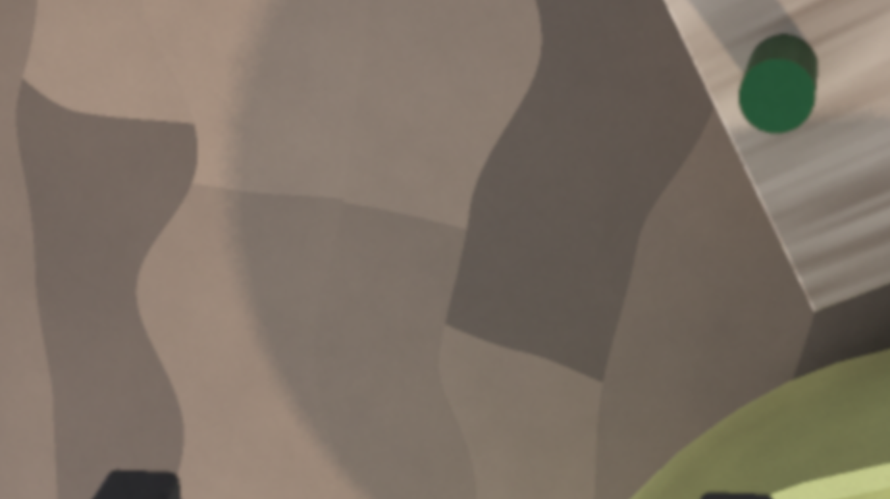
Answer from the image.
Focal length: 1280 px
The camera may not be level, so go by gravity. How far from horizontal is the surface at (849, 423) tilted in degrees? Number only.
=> 85
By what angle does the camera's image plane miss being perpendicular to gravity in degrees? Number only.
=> 25
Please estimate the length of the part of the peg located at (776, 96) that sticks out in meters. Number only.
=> 0.024
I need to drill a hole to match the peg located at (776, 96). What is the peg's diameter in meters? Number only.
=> 0.013
